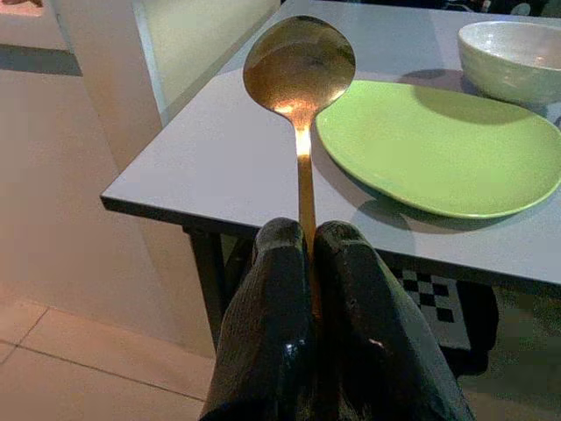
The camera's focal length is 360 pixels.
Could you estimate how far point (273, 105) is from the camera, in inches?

5.2 in.

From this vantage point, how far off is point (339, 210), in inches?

10.7 in.

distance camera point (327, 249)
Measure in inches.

3.2 in.

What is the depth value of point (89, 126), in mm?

480 mm.

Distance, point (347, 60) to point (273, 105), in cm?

3.5 cm.

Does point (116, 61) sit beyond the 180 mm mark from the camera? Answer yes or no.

Yes.

